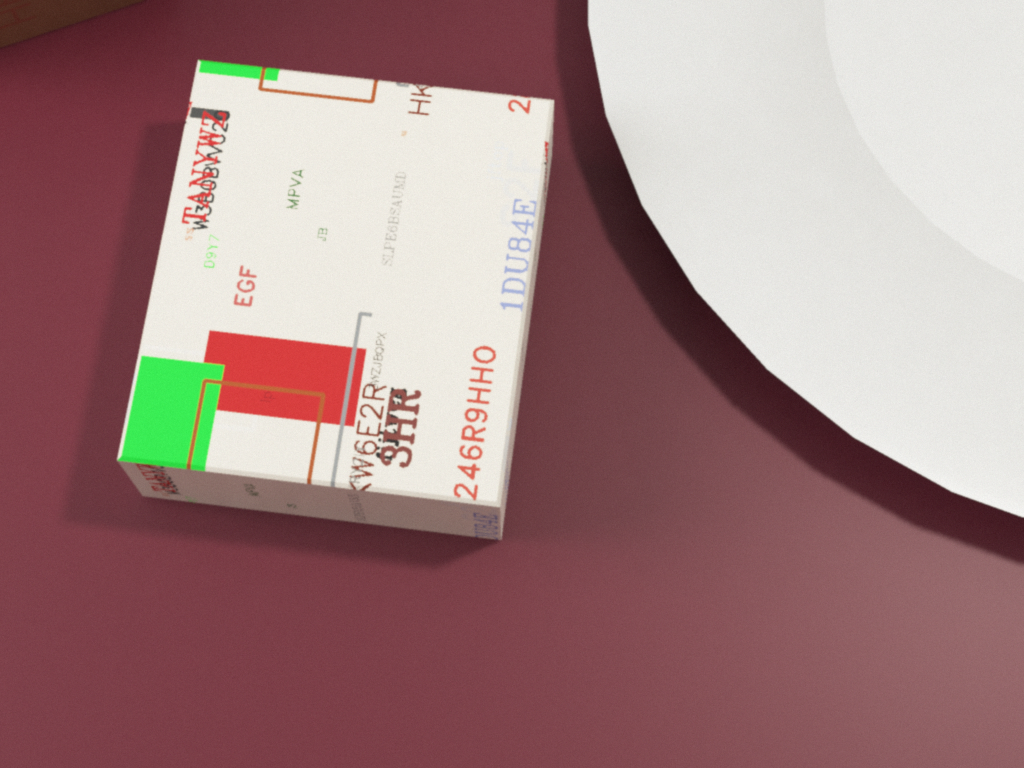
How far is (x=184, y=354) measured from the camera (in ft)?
1.221

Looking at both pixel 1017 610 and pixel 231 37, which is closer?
pixel 1017 610

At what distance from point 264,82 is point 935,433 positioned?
0.516 feet

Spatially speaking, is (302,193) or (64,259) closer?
(302,193)

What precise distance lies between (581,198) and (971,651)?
0.420 ft

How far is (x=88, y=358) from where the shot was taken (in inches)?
15.82

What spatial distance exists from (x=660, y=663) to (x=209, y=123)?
0.478 ft

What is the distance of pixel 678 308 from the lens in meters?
0.405

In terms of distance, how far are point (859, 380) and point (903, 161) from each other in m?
0.057

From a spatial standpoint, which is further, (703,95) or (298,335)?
(703,95)

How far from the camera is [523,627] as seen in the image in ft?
1.256

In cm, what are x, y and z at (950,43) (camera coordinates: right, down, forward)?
(9.9, -7.7, 42.1)

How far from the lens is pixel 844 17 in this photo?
423 millimetres

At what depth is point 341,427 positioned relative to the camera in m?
0.367

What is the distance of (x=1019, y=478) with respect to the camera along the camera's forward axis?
37.7cm

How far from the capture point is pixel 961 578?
0.386 meters

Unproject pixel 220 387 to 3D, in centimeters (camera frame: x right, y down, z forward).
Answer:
(-5.8, 0.1, 37.0)
